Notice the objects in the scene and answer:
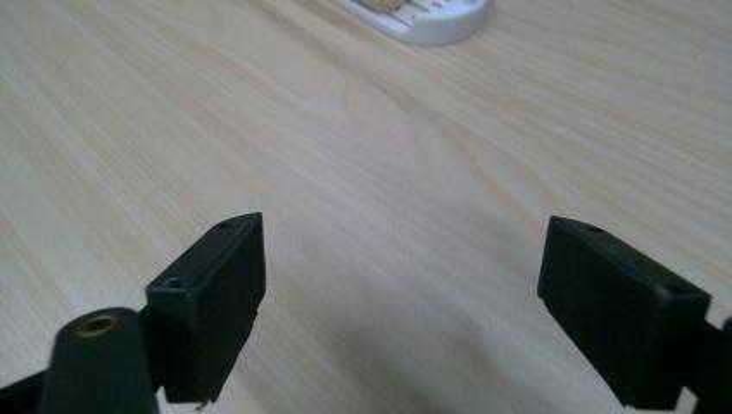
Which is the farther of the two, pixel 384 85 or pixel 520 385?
pixel 384 85

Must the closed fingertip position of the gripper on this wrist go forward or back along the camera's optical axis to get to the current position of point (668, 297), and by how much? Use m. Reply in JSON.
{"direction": "back", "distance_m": 0.050}

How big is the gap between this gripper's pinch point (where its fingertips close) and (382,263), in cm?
3.2

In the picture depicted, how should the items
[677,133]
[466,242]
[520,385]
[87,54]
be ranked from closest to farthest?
[520,385], [466,242], [677,133], [87,54]

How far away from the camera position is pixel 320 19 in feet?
0.698

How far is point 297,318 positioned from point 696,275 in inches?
5.83

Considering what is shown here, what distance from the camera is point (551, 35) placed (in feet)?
0.679

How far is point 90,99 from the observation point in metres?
0.182

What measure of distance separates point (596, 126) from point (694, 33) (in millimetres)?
101

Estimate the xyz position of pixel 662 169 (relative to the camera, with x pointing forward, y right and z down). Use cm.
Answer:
(16.3, 13.0, -1.6)

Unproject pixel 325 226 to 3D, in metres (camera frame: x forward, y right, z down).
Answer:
(0.148, -0.016, 0.008)

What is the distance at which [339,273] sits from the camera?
139mm

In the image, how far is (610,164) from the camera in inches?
6.46

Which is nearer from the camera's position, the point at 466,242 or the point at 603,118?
the point at 466,242

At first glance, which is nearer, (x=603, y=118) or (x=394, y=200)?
(x=394, y=200)

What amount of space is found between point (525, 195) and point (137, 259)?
0.156 metres

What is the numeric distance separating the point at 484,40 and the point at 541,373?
16.8 cm

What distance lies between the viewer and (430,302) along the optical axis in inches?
5.26

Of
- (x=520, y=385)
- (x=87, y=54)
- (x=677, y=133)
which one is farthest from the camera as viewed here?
(x=87, y=54)

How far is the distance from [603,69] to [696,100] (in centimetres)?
4.5

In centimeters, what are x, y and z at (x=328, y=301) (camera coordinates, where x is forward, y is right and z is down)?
(13.4, -1.3, 3.4)

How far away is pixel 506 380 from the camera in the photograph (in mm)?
121

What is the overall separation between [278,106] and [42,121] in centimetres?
11.0

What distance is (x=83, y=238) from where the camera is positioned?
5.71 inches

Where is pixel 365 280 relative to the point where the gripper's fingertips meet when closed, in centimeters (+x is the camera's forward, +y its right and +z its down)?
(2.5, -0.9, 2.0)

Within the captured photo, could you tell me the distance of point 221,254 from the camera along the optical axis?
0.246ft

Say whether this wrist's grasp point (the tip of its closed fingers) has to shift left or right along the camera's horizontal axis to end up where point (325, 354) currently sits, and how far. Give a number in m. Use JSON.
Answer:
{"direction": "left", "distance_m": 0.022}
